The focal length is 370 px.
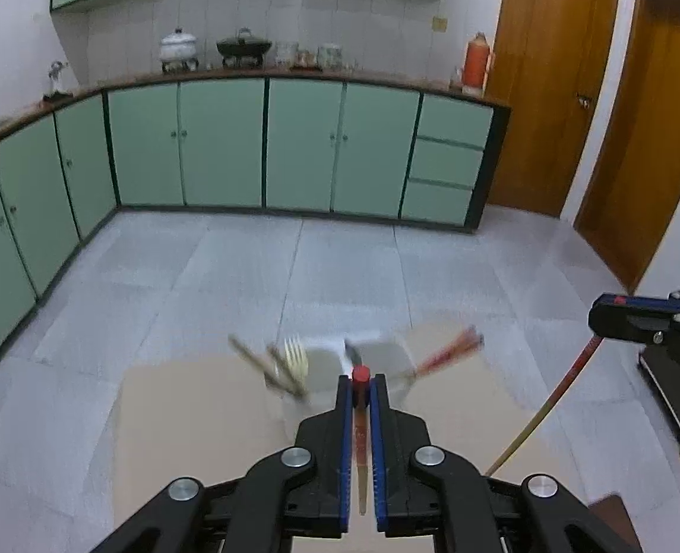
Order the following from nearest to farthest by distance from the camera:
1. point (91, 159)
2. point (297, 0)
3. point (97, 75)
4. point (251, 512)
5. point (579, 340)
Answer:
point (251, 512), point (579, 340), point (91, 159), point (297, 0), point (97, 75)

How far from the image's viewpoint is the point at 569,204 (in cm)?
231.7

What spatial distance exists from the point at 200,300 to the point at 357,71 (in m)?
1.37

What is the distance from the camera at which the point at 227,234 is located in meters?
1.75

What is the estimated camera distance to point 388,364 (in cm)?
41.0

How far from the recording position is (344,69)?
5.515 feet

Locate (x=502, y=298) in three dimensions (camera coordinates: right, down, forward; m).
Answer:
(0.732, 0.094, 1.528)

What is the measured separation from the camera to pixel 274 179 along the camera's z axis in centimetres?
179.6

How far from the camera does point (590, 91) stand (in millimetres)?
1815

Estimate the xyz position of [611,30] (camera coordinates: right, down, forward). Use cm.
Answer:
(178.7, -170.4, 150.9)

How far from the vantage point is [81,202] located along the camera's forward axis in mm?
1476

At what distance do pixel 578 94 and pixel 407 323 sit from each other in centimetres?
201.7

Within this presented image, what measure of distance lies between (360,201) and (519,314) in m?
0.96

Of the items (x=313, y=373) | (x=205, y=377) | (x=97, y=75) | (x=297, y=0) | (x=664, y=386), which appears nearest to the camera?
(x=313, y=373)

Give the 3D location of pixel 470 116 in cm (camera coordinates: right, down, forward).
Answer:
(61.8, -77.7, 156.0)

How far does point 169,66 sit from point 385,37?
1227 millimetres

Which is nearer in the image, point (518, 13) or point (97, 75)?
point (518, 13)

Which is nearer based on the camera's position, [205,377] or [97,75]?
[205,377]

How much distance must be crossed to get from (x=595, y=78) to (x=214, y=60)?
2.48 metres

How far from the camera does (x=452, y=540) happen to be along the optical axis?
51 mm

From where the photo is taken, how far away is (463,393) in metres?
0.50

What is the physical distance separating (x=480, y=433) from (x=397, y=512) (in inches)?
17.88
